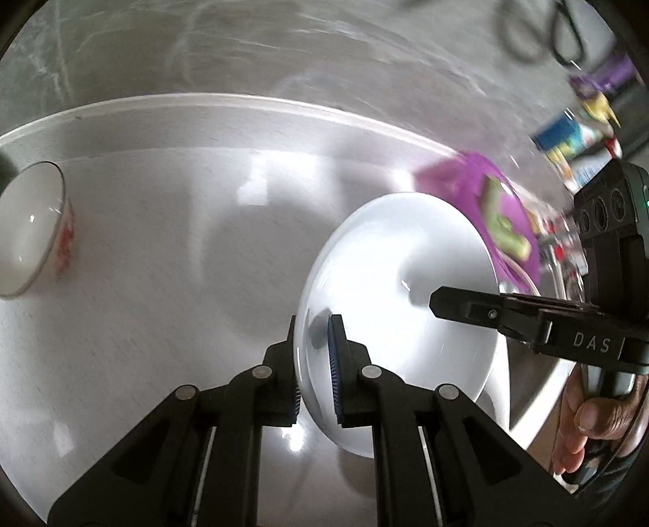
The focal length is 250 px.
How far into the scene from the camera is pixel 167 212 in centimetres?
18.9

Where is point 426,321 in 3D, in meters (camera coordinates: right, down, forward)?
(0.074, 0.041, 0.155)

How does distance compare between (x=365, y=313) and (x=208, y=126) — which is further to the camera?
(x=208, y=126)

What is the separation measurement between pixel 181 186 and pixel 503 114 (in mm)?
363

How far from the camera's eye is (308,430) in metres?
0.166

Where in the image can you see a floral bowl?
[29,227]

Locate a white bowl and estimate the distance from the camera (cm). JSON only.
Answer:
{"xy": [402, 284], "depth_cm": 15.4}

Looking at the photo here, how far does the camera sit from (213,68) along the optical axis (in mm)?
172

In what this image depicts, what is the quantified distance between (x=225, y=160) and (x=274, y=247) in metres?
0.109

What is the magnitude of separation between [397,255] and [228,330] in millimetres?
134

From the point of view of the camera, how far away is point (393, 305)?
0.505 feet

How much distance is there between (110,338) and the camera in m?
0.136

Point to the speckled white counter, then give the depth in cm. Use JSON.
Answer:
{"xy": [162, 264], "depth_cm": 17.4}

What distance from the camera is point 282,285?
8.31 inches

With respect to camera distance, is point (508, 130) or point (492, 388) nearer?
point (508, 130)

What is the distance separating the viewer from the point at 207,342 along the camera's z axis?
16.9 centimetres

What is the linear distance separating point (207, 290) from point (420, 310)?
159 mm

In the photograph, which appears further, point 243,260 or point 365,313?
point 243,260

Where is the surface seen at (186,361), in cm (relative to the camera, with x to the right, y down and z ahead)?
(-9.8, 7.5, 15.8)

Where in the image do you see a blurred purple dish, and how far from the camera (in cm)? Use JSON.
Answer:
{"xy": [479, 178], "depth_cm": 29.3}

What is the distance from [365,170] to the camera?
316 mm
